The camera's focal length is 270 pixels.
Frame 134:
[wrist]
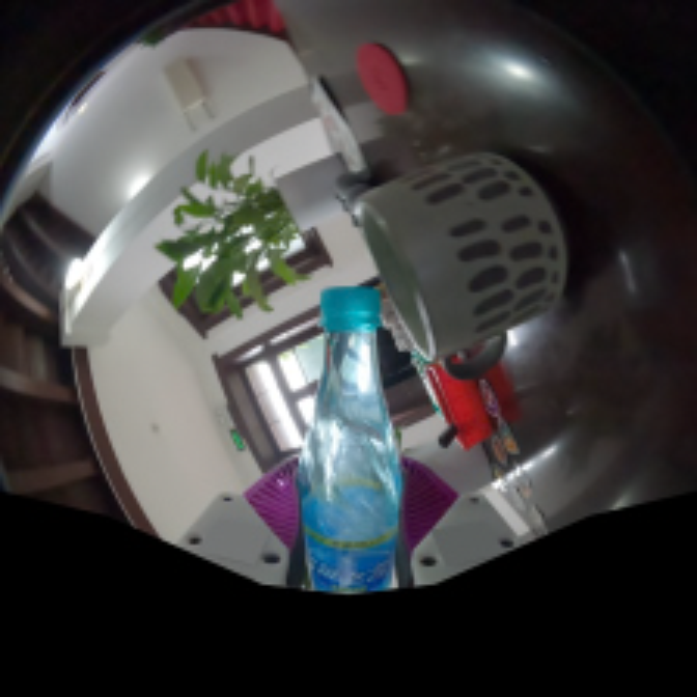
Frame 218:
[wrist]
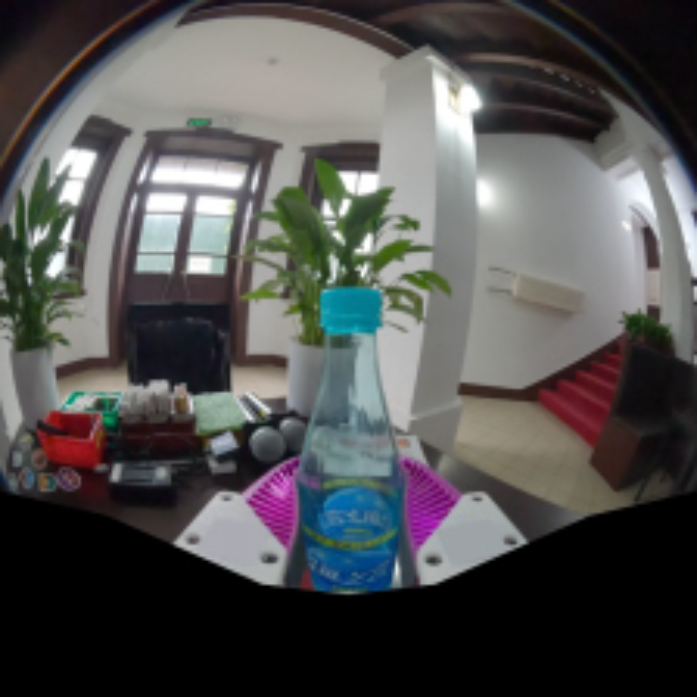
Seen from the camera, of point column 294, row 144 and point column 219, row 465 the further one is point column 294, row 144.
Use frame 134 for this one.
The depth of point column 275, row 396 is 4.2 meters.
